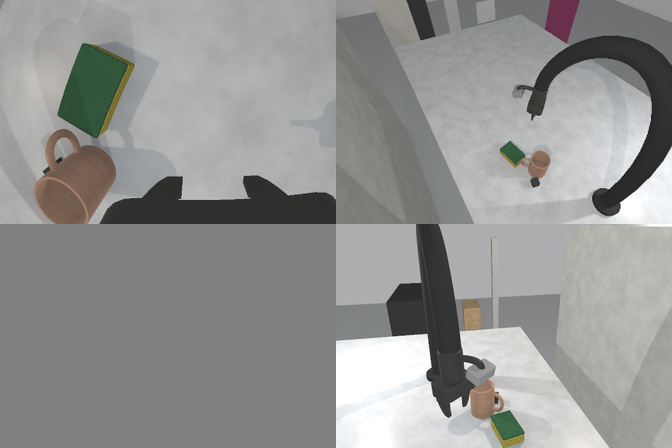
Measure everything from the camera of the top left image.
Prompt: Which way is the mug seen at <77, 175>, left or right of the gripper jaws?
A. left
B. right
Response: A

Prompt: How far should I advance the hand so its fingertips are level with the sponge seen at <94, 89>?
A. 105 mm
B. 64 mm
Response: A

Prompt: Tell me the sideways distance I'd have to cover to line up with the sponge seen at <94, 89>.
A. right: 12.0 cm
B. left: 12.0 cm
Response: B

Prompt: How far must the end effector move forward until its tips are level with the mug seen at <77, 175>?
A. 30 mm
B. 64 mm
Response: B

